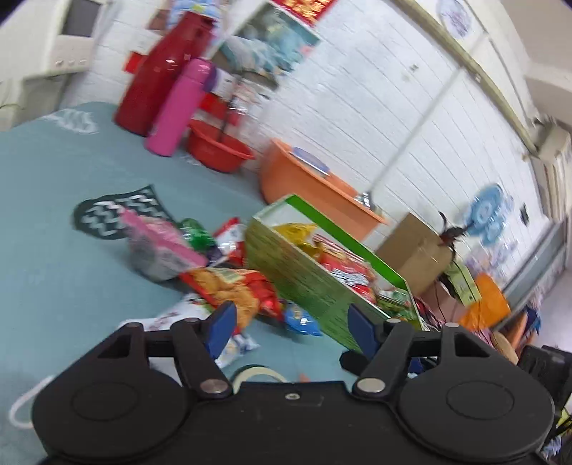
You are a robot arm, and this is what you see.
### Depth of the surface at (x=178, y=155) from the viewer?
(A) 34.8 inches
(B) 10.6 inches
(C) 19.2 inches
(C)

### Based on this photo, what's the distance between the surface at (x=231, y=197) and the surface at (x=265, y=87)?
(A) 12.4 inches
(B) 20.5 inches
(A)

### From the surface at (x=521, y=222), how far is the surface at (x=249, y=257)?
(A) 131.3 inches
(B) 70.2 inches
(B)

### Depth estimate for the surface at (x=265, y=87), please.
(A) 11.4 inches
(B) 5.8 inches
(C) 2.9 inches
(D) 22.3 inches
(D)

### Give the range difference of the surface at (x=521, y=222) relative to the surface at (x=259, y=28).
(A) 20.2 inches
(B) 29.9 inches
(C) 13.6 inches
(B)

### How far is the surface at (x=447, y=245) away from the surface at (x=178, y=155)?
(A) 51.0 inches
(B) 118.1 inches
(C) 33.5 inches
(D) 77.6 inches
(C)

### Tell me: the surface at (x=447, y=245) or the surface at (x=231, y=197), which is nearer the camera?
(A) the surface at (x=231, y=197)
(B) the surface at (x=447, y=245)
(A)

